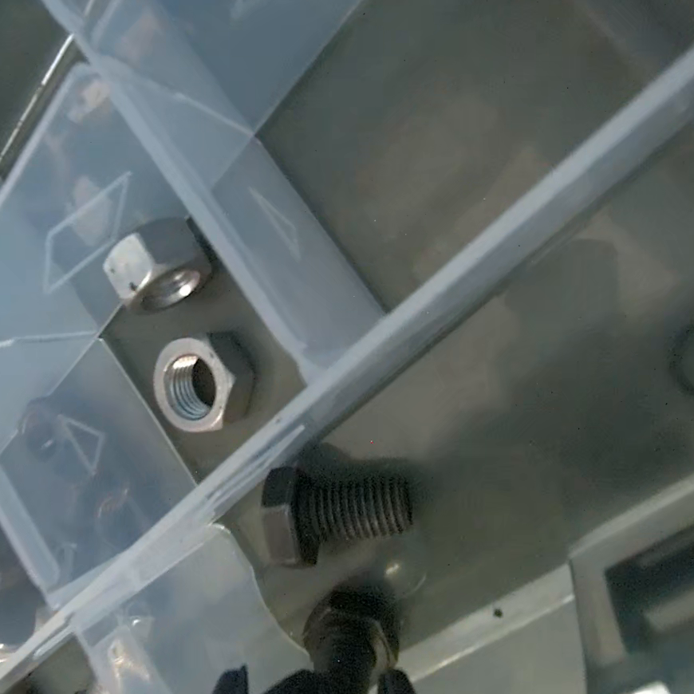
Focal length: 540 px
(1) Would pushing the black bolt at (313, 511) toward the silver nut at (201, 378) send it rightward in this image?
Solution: no
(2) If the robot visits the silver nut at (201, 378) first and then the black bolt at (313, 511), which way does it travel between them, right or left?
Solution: right
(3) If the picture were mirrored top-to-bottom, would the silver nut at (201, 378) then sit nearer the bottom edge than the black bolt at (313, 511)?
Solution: yes
